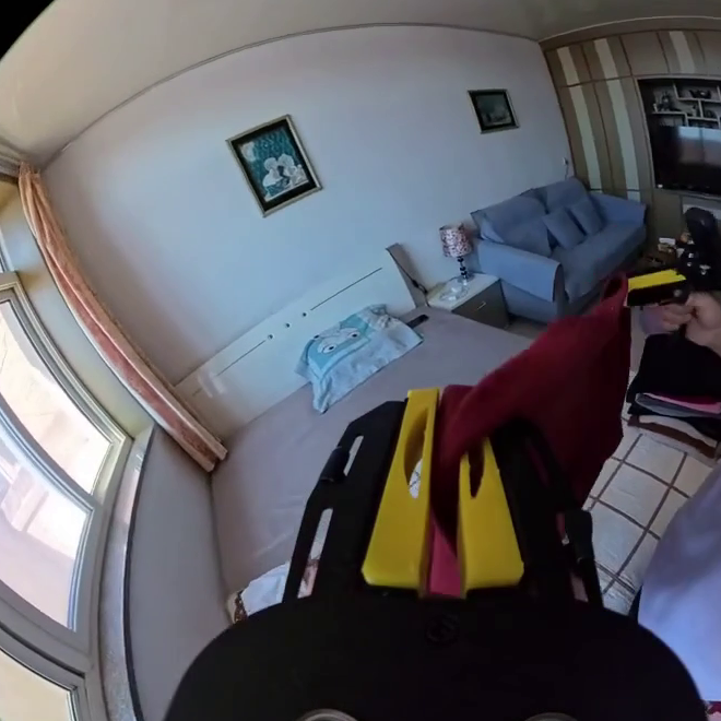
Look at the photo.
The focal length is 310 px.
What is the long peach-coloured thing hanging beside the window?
It is a curtain.
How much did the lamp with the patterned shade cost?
Can't tell from the photo
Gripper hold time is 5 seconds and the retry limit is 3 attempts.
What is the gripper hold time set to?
5 seconds
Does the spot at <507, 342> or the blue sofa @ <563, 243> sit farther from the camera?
The blue sofa @ <563, 243>.
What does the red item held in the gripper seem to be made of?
Some kind of fabric
